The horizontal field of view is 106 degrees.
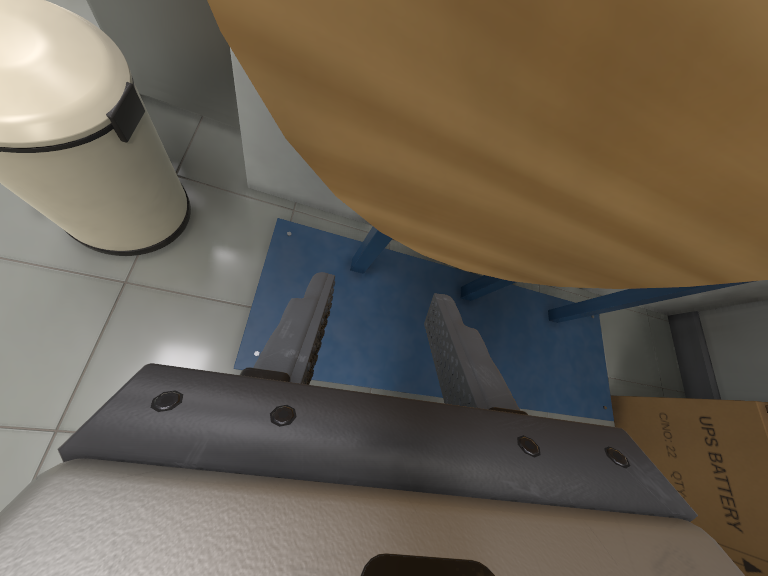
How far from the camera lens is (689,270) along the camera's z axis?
231mm

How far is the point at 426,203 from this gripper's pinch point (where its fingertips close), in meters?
0.08

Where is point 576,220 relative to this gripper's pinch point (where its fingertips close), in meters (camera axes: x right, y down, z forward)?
(0.127, -0.051, 0.038)

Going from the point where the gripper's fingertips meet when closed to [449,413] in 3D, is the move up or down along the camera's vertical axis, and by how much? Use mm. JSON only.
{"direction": "down", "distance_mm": 21}

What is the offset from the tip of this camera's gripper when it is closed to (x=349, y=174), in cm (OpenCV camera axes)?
(-2.0, -7.5, 2.4)

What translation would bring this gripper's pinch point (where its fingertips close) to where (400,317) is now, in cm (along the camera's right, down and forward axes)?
(4.8, 7.7, 67.6)

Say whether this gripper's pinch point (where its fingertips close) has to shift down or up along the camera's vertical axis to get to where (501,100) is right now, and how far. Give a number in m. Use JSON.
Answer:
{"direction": "up", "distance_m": 0.086}

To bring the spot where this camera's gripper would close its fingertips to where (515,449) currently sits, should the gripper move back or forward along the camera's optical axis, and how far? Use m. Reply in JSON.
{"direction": "back", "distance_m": 0.093}

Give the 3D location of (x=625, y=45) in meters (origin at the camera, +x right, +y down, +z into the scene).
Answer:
(0.083, -0.083, 0.100)

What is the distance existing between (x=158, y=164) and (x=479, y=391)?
69.5cm

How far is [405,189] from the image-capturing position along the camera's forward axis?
0.599 feet

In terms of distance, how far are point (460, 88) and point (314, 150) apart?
0.268 ft

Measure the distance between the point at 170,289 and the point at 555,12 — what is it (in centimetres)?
81.2

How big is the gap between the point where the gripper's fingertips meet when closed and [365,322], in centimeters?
64.4

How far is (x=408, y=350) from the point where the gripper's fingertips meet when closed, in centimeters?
67.9

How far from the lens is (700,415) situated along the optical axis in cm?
82.4

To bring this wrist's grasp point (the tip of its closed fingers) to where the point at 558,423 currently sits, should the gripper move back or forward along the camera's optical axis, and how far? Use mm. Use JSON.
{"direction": "back", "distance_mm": 84}

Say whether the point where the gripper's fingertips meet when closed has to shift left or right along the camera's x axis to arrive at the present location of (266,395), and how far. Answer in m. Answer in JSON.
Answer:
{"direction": "left", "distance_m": 0.022}

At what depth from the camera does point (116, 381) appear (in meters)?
0.60

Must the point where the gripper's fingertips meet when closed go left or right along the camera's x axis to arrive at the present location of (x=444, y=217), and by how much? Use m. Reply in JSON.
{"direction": "right", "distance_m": 0.044}
